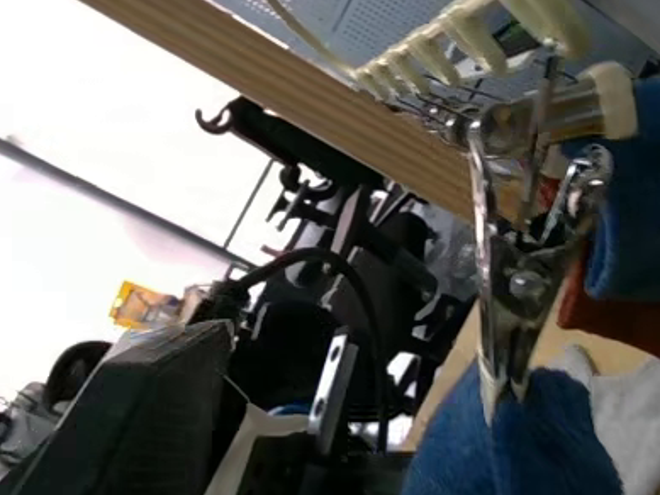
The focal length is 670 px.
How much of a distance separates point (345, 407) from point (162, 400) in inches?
6.13

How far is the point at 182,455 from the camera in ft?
0.28

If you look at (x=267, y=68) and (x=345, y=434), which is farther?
(x=267, y=68)

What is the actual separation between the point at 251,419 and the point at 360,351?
5.7 cm

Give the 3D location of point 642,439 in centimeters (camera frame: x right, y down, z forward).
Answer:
(18.1, 11.2, 36.4)

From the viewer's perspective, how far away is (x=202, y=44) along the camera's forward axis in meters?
0.47

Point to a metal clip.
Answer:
(513, 285)

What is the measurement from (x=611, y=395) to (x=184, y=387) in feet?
1.26

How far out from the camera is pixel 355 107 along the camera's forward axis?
47.7 cm

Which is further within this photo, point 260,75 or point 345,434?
point 260,75

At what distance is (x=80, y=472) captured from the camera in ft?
0.21

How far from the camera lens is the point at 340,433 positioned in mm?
220

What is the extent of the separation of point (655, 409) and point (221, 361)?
342 mm

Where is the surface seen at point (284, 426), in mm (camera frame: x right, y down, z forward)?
(-15, 58, 216)

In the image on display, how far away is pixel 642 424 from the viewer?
14.59 inches

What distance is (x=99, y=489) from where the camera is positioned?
0.06 m

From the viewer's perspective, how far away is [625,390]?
395 millimetres
